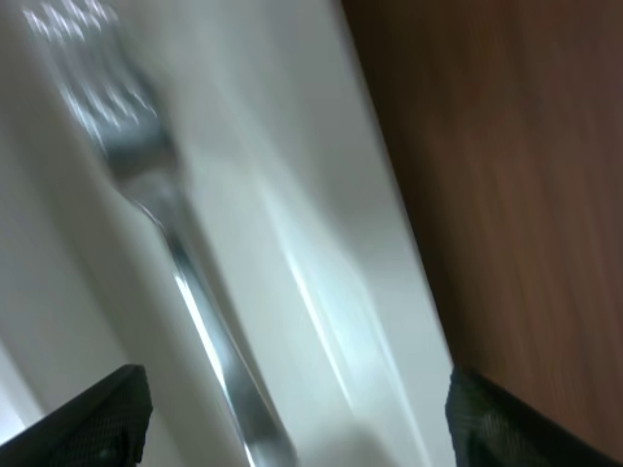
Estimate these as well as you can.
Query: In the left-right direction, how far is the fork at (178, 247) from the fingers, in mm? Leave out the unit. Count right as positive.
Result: -43
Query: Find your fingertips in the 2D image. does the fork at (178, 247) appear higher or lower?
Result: higher
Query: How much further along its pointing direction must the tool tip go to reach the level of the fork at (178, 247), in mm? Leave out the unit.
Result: 68
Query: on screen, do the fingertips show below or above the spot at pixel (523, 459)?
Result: above
